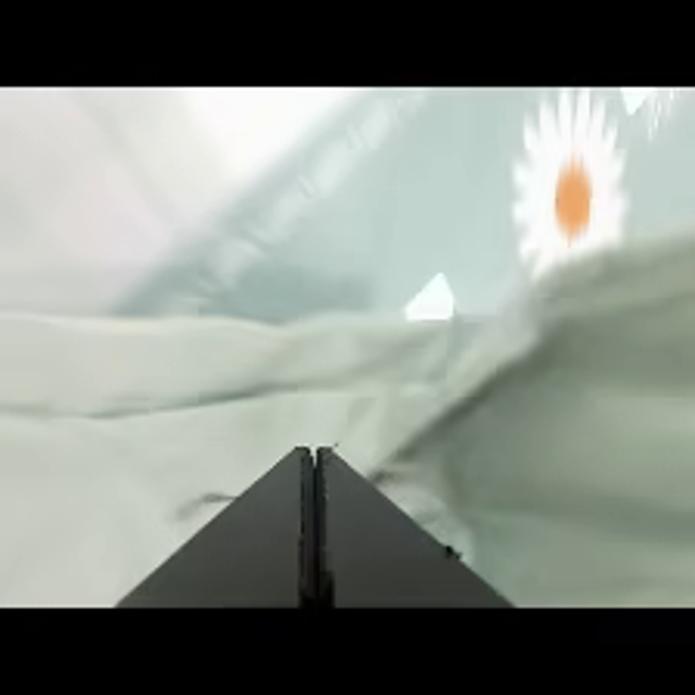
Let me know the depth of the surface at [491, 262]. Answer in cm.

Depth: 42.9 centimetres.

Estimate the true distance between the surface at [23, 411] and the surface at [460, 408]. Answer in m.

Estimated: 0.244 metres.

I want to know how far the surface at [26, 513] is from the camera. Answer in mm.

It's 283 millimetres away.

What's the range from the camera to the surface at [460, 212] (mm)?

Depth: 405 millimetres.

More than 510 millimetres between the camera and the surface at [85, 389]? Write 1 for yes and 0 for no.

0

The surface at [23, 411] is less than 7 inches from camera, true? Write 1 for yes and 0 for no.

0

